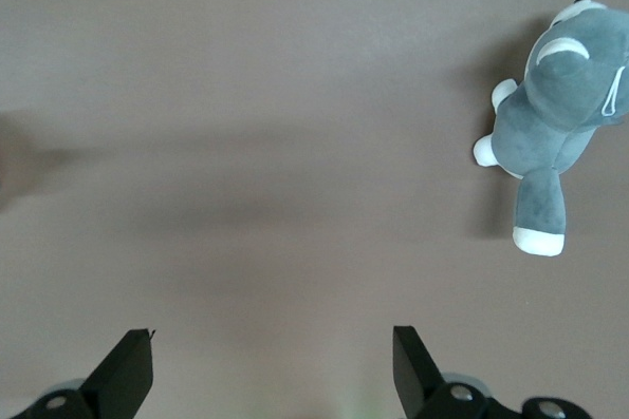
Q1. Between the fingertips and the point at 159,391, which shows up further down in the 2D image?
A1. The point at 159,391.

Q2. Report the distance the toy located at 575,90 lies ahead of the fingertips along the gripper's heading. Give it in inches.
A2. Approximately 9.0 in.

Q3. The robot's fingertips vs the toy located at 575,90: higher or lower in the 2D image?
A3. Lower.

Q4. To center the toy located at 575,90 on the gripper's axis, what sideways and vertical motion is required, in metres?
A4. Right: 0.272 m and up: 0.122 m.

